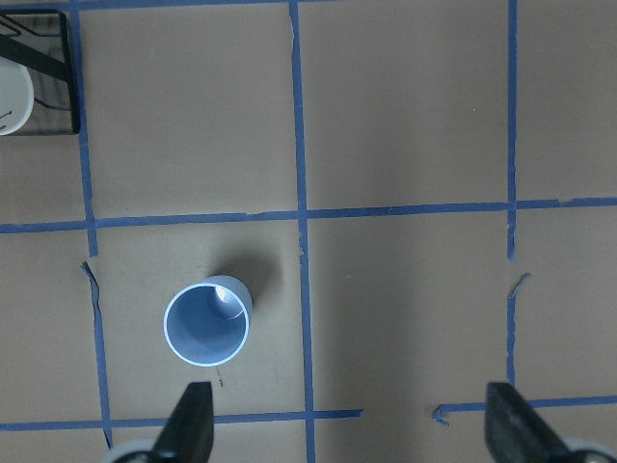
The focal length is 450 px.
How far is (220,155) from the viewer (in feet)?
1.65

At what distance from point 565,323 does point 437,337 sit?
153 millimetres

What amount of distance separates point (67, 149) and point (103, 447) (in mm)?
353

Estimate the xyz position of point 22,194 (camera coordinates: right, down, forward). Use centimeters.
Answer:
(-32.8, -4.1, 50.3)

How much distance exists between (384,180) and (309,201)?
8.8 cm

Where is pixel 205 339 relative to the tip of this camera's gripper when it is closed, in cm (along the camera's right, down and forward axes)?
(-12.7, 5.8, 32.0)

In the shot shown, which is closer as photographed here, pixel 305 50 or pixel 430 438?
pixel 305 50

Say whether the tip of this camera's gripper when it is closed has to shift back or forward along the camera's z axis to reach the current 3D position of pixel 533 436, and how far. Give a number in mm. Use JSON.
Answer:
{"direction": "back", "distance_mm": 46}

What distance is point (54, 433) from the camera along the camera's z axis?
20.83 inches

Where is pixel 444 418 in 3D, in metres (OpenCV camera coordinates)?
(0.159, 0.225, 0.535)

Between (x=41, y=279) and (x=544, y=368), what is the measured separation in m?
0.60

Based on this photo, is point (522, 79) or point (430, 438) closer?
point (522, 79)

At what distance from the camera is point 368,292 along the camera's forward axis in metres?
0.52

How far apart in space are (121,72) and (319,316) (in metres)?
0.35

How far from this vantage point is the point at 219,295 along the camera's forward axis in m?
0.52

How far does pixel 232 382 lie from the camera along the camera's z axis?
0.53m

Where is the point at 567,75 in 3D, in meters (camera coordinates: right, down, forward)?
(0.287, -0.175, 0.501)

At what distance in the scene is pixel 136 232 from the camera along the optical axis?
510 mm

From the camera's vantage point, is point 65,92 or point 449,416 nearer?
point 65,92

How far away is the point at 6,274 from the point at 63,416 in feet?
0.59

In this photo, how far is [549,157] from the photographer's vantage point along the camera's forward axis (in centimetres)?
50.9

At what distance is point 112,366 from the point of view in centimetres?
52.4

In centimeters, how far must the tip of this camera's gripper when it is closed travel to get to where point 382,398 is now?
40.4

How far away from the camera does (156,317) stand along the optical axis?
0.52 metres

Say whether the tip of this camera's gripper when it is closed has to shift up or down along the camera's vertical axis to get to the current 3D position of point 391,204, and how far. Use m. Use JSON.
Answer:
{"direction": "up", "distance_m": 0.088}
